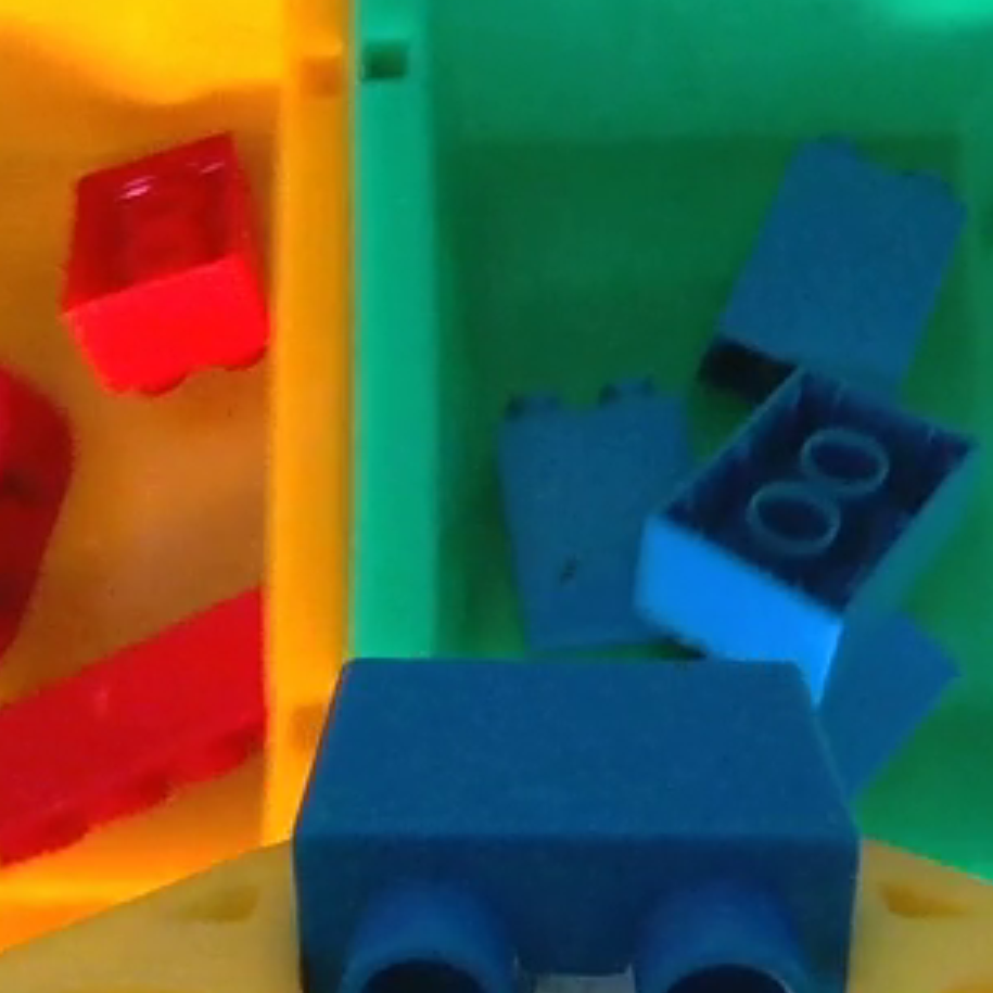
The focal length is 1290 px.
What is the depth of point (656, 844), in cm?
6.8
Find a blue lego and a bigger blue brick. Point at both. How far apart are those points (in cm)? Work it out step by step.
Blue lego: pixel (838, 284), depth ≈ 21.4 cm
Bigger blue brick: pixel (600, 809), depth ≈ 7.0 cm
Offset in the image plane ≈ 6.6 cm
Depth offset = 21.4 - 7.0 = 14.4 cm
Total distance = sqrt(offset in the image plane^2 + depth offset^2) = sqrt(6.6^2 + 14.4^2) = 15.8 cm
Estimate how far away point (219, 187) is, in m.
0.24
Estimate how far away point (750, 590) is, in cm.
17.5
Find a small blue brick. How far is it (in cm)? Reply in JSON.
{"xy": [802, 532], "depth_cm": 18.8}
